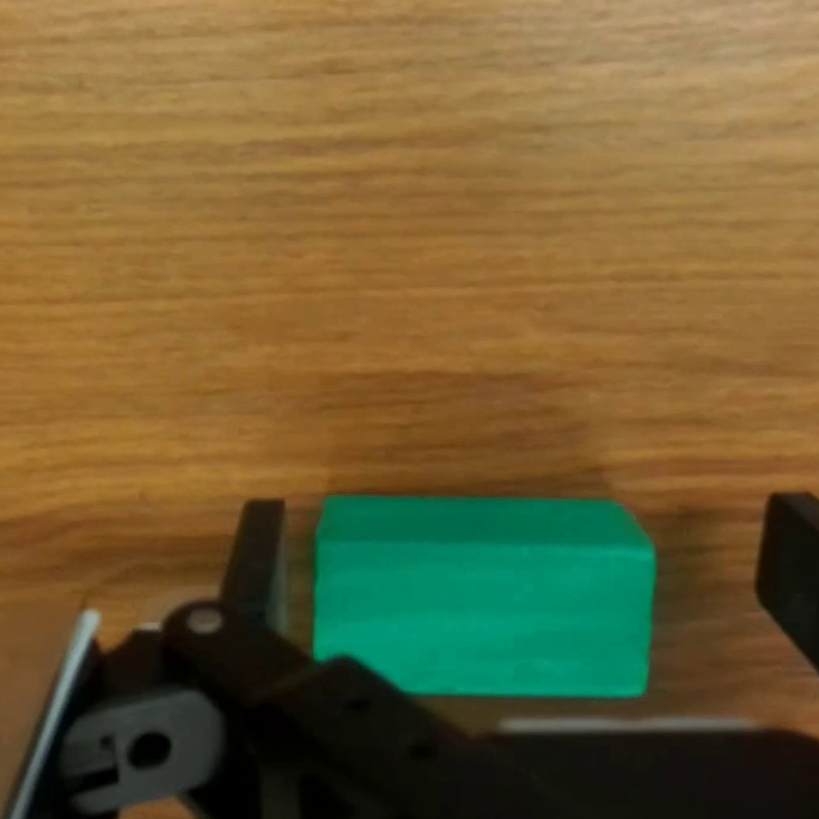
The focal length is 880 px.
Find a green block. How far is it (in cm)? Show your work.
Location: (487, 604)
Edges: (314, 594), (652, 599)
Size in the image = sqrt((652 - 314)^2 + (599 - 594)^2) = 338 px
True size ≈ 6.1 cm
Distance = focal length * true size / size in the image = 880 * 6.1 / 338 = 15.9 cm
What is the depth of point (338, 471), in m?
0.186
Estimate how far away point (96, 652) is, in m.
0.108
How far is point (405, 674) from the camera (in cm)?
16.3
